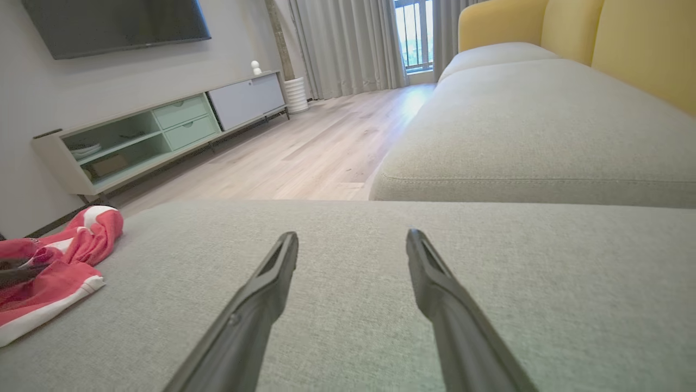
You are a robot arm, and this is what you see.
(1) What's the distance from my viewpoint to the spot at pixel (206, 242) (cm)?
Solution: 31.6 centimetres
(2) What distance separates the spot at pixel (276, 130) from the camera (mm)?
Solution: 2608 millimetres
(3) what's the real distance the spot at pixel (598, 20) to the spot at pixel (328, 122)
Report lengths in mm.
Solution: 1903 millimetres
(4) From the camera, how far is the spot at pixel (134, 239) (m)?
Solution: 0.376 metres
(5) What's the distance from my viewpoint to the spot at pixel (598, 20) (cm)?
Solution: 99.7 centimetres
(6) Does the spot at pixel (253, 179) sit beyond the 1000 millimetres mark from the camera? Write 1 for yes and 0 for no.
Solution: 1
